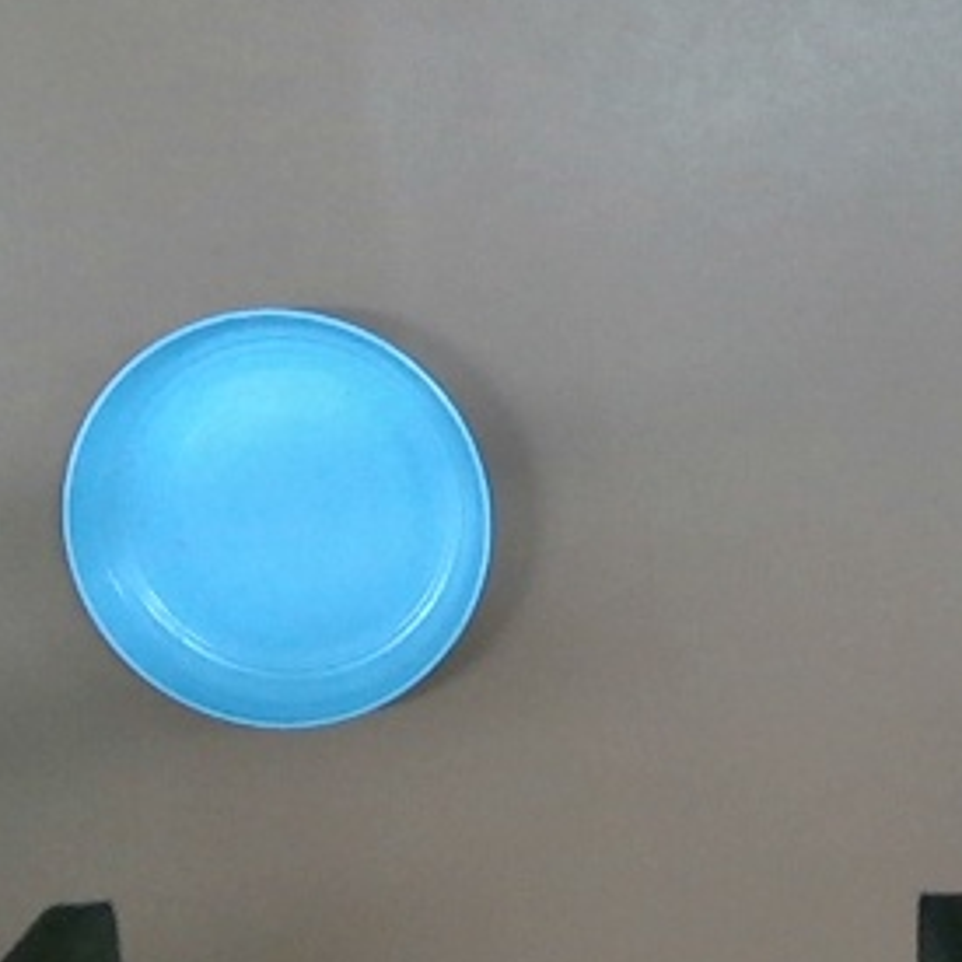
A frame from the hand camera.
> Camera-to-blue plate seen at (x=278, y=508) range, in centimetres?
It's 64.1cm away.
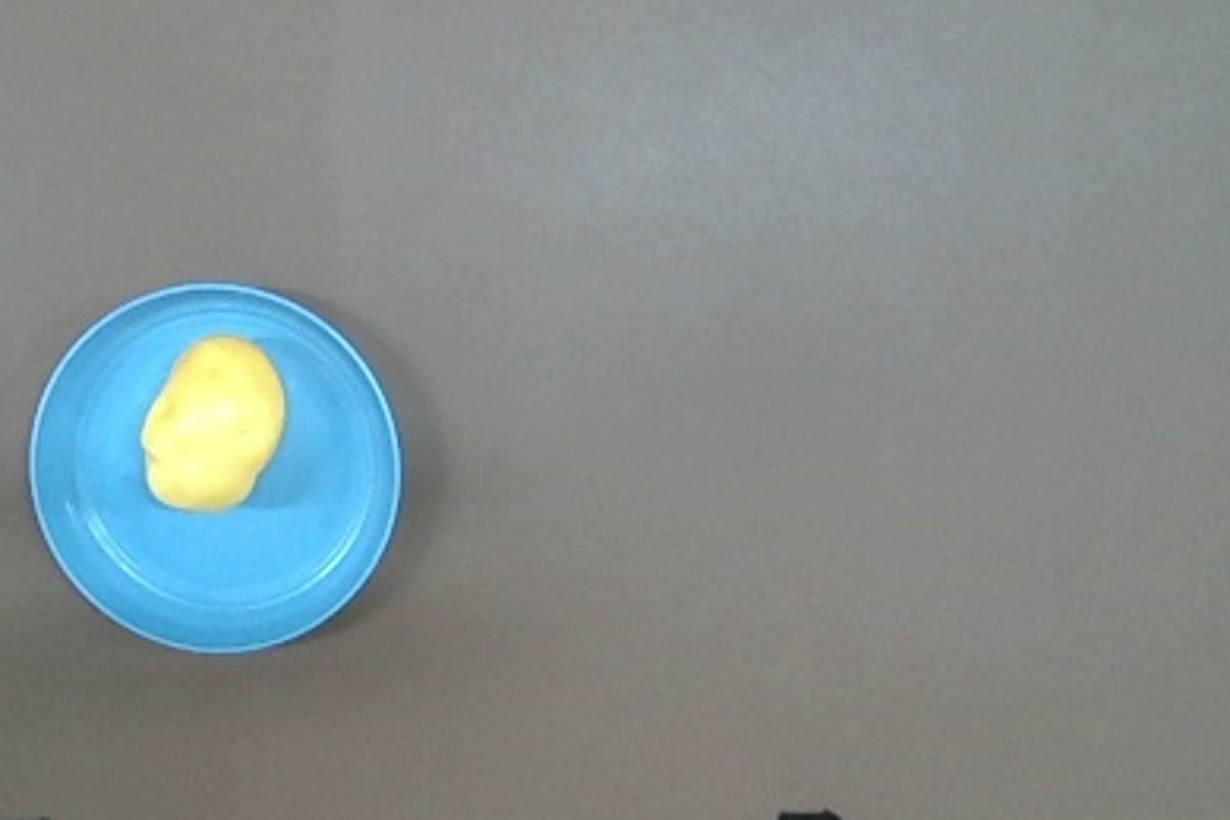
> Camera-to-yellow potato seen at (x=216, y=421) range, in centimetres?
It's 60.6cm away.
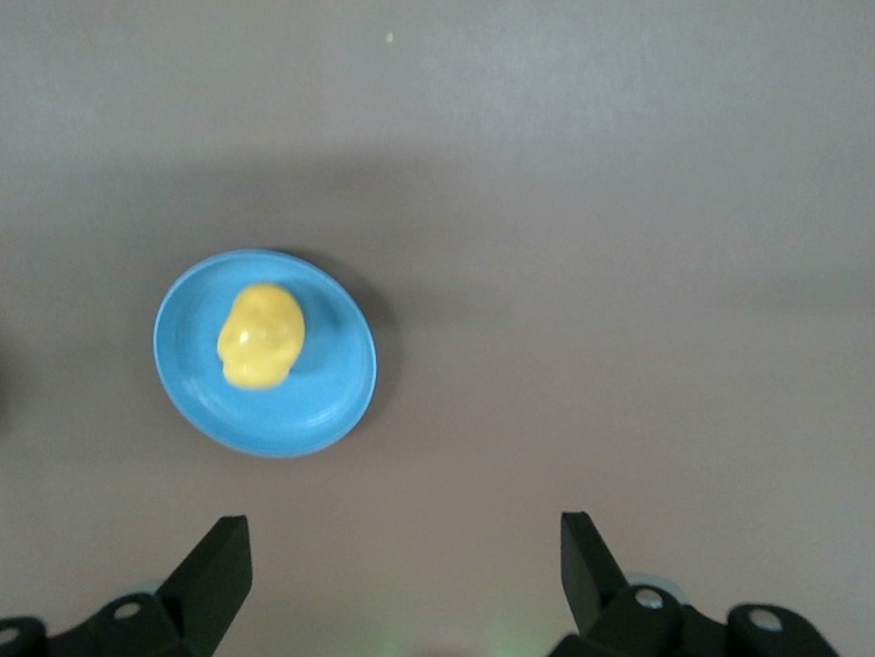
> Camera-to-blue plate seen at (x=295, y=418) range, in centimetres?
It's 50.7cm away.
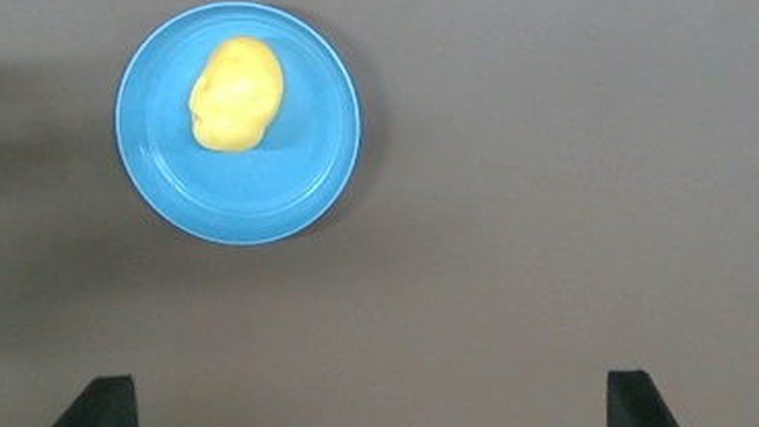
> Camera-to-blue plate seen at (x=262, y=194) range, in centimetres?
It's 66.5cm away.
